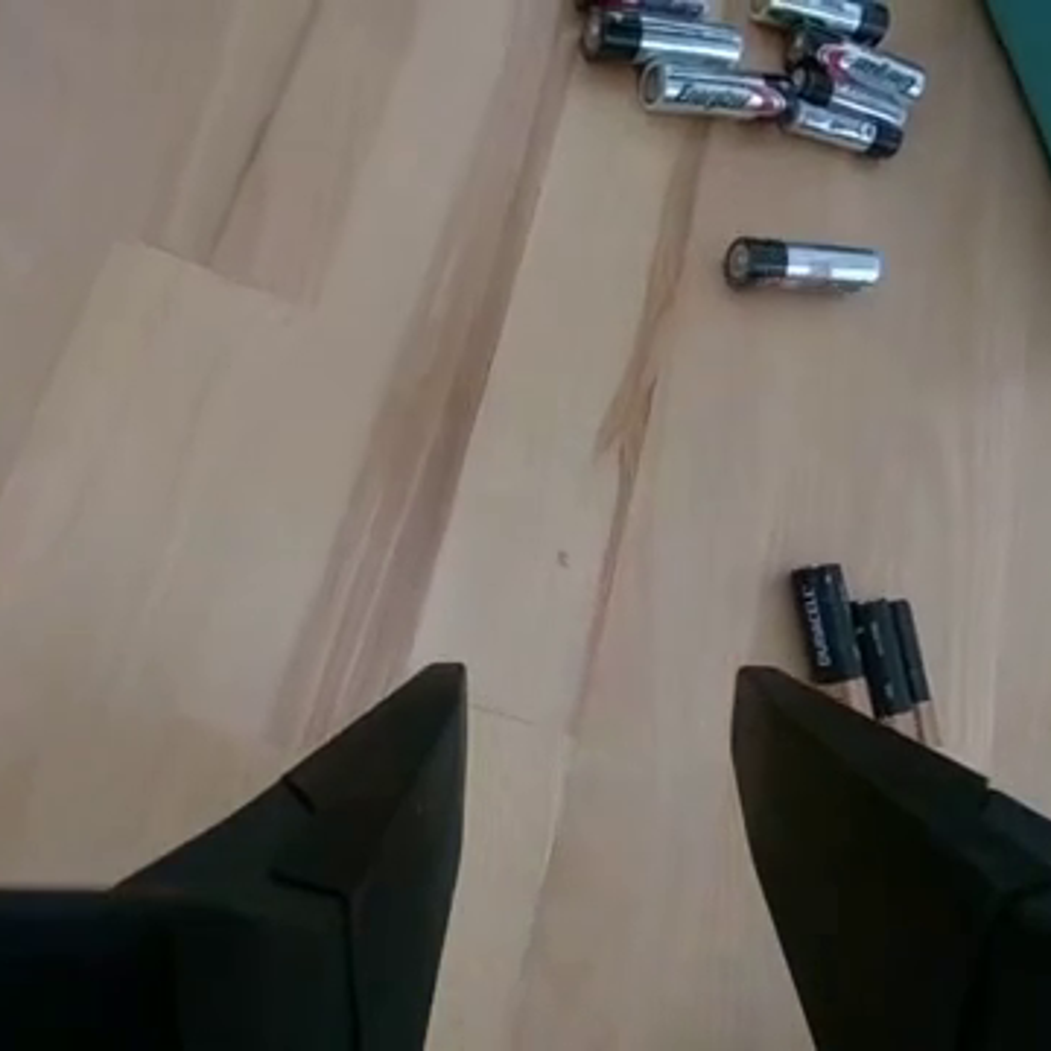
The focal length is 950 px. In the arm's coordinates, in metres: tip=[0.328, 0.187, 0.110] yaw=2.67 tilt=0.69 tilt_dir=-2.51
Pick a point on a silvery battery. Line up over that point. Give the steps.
Silvery battery: at (681, 89)
Going straight down, the gripper lands at: (382, 728)
Error right in the picture ~ 0.080 m
Error up in the picture ~ 0.187 m
Picture right, in the arm's axes = (cos(yaw), sin(yaw)) = (cos(2.67), sin(2.67)) = (-0.891, 0.454)
Picture up, in the arm's axes = (-sin(yaw), cos(yaw)) = (-0.454, -0.891)
Move = error right * picture right + error up * picture up = 0.080 * (-0.891, 0.454) + 0.187 * (-0.454, -0.891) = (-0.156, -0.130) m
Goal = tip + move = (0.328, 0.187) + (-0.156, -0.130) = (0.172, 0.057) m
Length of the move = sqrt((-0.156)**2 + (-0.130)**2) = 0.203 m
Lined up already (within 0.02 m)? 0.203 >= 0.02, so no
